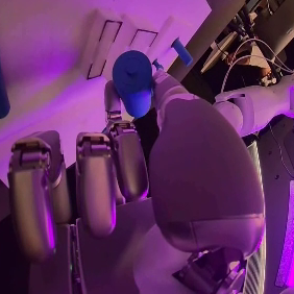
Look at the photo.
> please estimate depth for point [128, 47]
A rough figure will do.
0.12 meters
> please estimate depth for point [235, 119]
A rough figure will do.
0.29 meters
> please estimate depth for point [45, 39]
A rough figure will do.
0.07 meters
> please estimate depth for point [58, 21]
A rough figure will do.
0.07 meters
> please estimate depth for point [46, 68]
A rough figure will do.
0.09 meters
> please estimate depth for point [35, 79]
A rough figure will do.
0.09 meters
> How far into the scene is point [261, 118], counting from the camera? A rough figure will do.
0.30 meters
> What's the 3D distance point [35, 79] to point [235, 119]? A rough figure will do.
0.36 meters
